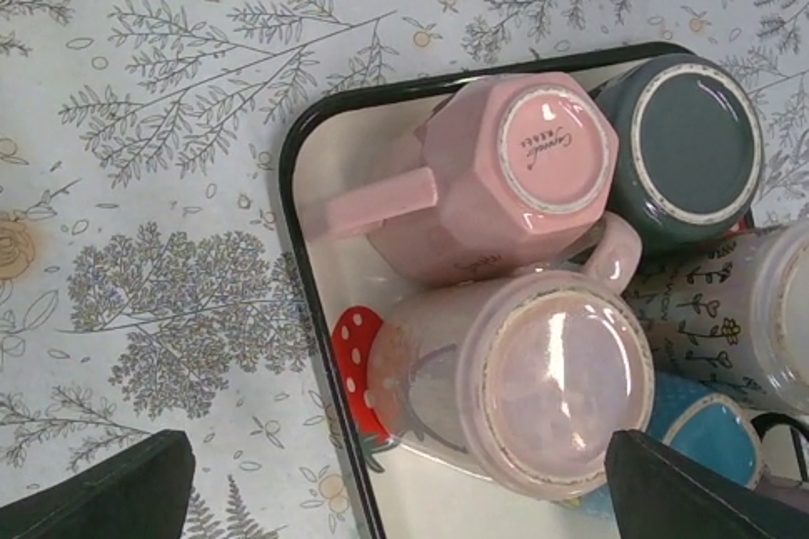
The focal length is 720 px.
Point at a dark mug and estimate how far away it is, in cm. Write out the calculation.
Position in the image: (683, 114)
Endpoints: (669, 56), (696, 241)
Size in the image = √((696 − 669)² + (241 − 56)²) = 187 px
Actual size ≈ 8.2 cm
Depth = focal length × actual size ÷ size in the image = 720 × 8.2 ÷ 187 = 31.6 cm
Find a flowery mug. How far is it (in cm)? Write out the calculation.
Position in the image: (511, 376)
Endpoints: (493, 281), (528, 495)
Size in the image = √((528 − 493)² + (495 − 281)²) = 217 px
Actual size ≈ 7.8 cm
Depth = focal length × actual size ÷ size in the image = 720 × 7.8 ÷ 217 = 25.9 cm
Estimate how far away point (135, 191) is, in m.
0.324
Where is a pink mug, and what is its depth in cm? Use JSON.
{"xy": [486, 197], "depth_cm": 25.9}
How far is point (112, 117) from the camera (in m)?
0.320
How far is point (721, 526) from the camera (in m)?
0.096
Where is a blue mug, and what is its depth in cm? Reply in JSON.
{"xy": [698, 423], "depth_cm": 29.5}
